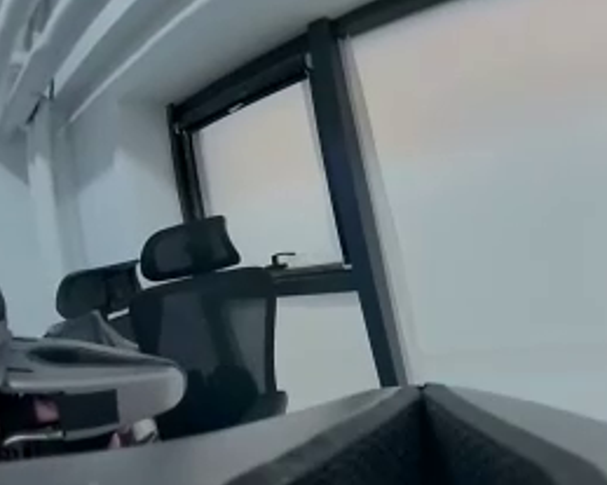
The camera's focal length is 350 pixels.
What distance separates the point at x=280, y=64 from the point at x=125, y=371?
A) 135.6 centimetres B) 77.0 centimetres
A) 135.6 centimetres
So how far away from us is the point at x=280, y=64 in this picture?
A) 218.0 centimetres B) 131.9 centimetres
B) 131.9 centimetres
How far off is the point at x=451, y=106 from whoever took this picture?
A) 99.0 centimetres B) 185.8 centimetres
A) 99.0 centimetres
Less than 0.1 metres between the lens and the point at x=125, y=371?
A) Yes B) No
B) No
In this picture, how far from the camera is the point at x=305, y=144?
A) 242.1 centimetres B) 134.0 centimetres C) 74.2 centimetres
B) 134.0 centimetres
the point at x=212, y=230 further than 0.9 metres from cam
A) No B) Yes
B) Yes
